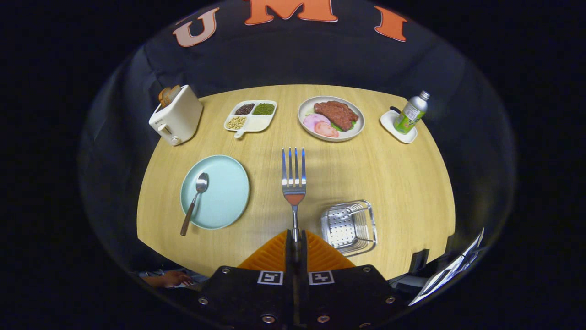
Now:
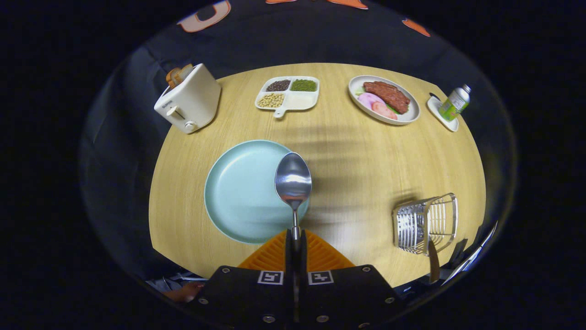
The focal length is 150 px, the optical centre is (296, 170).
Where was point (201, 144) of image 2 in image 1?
[182, 155]
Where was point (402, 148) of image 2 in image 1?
[337, 162]
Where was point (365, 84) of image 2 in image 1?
[315, 105]
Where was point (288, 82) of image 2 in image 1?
[253, 106]
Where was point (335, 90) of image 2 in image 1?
[289, 112]
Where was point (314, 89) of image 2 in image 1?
[271, 112]
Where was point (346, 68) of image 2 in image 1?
[308, 90]
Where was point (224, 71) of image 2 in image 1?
[209, 89]
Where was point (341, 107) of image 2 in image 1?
[289, 127]
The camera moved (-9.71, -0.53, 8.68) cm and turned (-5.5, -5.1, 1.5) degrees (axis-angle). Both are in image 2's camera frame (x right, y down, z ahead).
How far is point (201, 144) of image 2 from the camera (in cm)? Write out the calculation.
Match in image 1: (182, 155)
Lens distortion: too large to triangulate
Depth: about 35.0 cm
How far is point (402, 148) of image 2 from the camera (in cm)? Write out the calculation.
Match in image 1: (337, 162)
Lens distortion: too large to triangulate
Depth: about 26.9 cm
